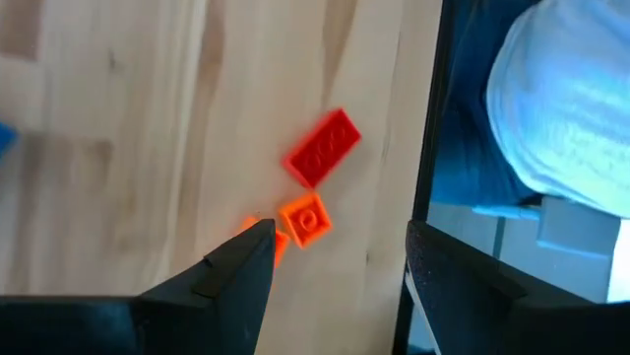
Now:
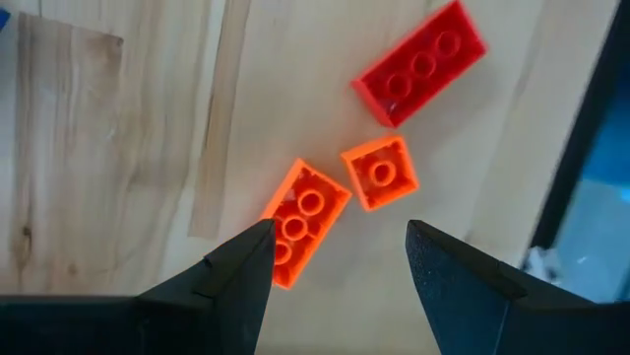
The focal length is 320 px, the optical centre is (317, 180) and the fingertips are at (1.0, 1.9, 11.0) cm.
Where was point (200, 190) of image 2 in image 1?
[176, 247]
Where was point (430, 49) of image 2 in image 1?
[328, 138]
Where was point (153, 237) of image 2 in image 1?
[138, 289]
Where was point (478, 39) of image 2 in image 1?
[356, 130]
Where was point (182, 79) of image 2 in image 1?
[160, 168]
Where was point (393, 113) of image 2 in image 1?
[310, 179]
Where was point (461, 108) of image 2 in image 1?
[350, 171]
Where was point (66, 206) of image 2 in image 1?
[60, 274]
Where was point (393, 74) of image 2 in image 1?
[308, 155]
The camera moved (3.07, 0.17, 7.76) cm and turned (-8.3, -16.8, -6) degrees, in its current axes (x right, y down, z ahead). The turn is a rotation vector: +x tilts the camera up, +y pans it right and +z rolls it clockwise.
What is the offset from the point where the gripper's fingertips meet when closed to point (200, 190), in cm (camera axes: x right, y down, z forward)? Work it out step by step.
In image 1: (176, 247)
Lens distortion: small
With the camera's turn undone = (176, 247) rotated by (8.3, 16.8, 6) degrees = (276, 187)
Parallax in x = 276 − 200 = 76 px
Pixels from centre = 276 − 317 = -41 px
Depth = (focal length × move right − pixels from centre × move ahead) ÷ parallax = (320 × 3.07 − (-41) × 7.76) ÷ 76 = (982.4 − (-318.16)) ÷ 76 = 1300.56 ÷ 76 = 17.1 cm
Right of the camera = (x − centre x) × depth ÷ focal length = (200 − 317) × 17.1 ÷ 320 = -6.3 cm
Down from the camera = (y − centre y) × depth ÷ focal length = (190 − 180) × 17.1 ÷ 320 = 0.5 cm
Offset = (right, down, depth) − fingertips = (-6.3, 0.5, 17.1) − (1.0, 1.9, 11.0) = (-7.3, -1.4, 6.1) cm
Between the fingers? no
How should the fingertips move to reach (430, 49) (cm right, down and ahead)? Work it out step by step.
In image 1: (328, 138)
Lens distortion: small
With the camera's turn undone = (328, 138) rotated by (8.3, 16.8, 6) degrees = (435, 92)
Parallax in y = 92 − 49 = 43 px
Pixels from centre = 92 − 180 = -88 px
Depth = (focal length × move down − pixels from centre × move ahead) ÷ parallax = (320 × 0.17 − (-88) × 7.76) ÷ 43 = (54.4 − (-682.88)) ÷ 43 = 737.28 ÷ 43 = 17.1 cm
Right of the camera = (x − centre x) × depth ÷ focal length = (430 − 317) × 17.1 ÷ 320 = 6.0 cm
Down from the camera = (y − centre y) × depth ÷ focal length = (49 − 180) × 17.1 ÷ 320 = -7.0 cm
Offset = (right, down, depth) − fingertips = (6.0, -7.0, 17.1) − (1.0, 1.9, 11.0) = (5.0, -8.9, 6.1) cm
Between the fingers? no
